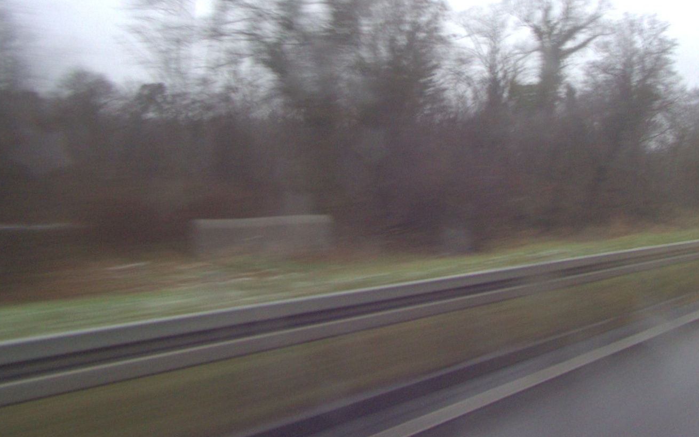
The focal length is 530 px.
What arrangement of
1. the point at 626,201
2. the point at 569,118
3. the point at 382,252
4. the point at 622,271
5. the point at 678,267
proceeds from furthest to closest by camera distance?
the point at 626,201 → the point at 569,118 → the point at 382,252 → the point at 678,267 → the point at 622,271

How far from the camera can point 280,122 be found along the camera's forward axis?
2282 cm

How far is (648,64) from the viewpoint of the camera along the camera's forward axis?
120 feet

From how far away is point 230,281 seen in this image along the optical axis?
13.4 meters

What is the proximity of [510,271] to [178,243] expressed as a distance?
1226 centimetres

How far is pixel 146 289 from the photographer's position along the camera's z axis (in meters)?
12.3

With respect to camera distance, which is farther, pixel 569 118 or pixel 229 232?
pixel 569 118

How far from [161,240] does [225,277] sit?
4840mm

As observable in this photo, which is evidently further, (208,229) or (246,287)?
(208,229)

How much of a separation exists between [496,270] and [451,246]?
477 inches

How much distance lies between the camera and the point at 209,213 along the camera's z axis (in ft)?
58.9

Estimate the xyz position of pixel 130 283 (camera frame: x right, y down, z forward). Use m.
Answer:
(-5.15, 1.45, 13.06)

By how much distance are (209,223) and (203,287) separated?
5744 mm

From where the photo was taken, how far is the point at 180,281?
13333 millimetres

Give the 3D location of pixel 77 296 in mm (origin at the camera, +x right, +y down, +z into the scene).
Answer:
(-5795, 1580, 11909)

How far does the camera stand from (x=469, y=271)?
290 inches

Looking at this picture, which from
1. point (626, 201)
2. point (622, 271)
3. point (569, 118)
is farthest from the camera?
point (626, 201)

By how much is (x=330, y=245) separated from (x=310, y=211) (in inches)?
50.5

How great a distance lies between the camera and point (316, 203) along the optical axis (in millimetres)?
18167

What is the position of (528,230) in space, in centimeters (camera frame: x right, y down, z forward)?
(914, 61, 2643)

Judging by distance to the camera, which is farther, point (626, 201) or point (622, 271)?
point (626, 201)

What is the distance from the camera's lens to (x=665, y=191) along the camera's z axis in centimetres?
2890

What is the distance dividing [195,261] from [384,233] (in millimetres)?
9508
